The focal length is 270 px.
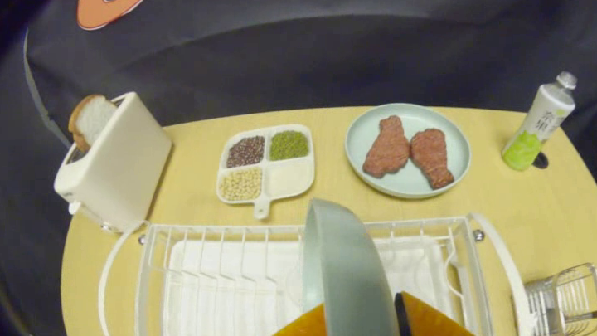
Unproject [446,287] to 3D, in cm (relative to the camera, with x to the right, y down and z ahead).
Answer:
(16.8, 16.4, 25.1)

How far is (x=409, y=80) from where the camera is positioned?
1.840 feet

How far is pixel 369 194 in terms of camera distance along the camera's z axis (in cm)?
38.4

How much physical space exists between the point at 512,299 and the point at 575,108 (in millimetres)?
789

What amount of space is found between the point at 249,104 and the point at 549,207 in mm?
696

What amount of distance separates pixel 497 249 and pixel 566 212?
0.285 m

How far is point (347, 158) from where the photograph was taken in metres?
0.446

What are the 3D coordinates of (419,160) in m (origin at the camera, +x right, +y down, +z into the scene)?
(0.189, -0.016, 0.392)

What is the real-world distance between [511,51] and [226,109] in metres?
0.727

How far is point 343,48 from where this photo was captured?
1.689ft

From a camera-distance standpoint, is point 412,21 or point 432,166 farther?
point 412,21

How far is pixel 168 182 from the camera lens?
498 millimetres

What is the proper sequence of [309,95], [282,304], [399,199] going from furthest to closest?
[309,95], [399,199], [282,304]

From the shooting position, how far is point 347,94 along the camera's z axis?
615 millimetres

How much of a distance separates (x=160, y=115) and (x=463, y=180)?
2.518 feet

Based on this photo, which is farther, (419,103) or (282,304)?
(419,103)

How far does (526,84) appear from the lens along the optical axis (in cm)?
48.7

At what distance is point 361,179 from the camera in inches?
16.04

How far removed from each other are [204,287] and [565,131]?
1.132m

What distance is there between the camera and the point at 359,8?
0.432 metres

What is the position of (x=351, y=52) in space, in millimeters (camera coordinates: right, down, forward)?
(97, -288, 522)

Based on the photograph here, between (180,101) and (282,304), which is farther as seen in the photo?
(180,101)

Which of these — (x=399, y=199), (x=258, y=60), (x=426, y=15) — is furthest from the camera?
(x=258, y=60)
